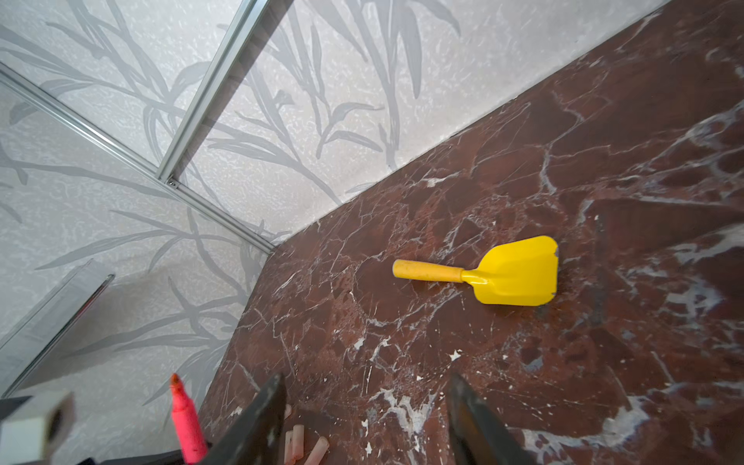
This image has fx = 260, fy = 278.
Does the right side of the frame lie nearer to the yellow toy scoop near [515, 275] than the left side does?
A. yes B. no
Answer: A
Suppose a caption reads 'the orange pen near [184, 417] appears on the right side of the yellow toy scoop near [515, 275]'. Is the caption in error?
A. yes B. no
Answer: A
Does the right half of the photo contain less or more of the orange pen near [184, 417] than the left half?
A. less B. more
Answer: A
